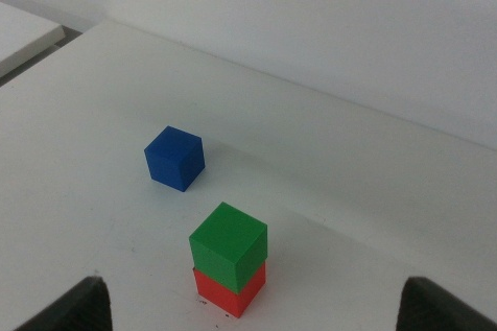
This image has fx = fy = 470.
Sideways distance, fingertips to the blue cube (inches)? Return JSON. Use signs: + is right.

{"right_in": -2.7}

tcp to the blue cube along the approach axis, how far
Measure in inches. Return JSON.

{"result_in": 16.4}

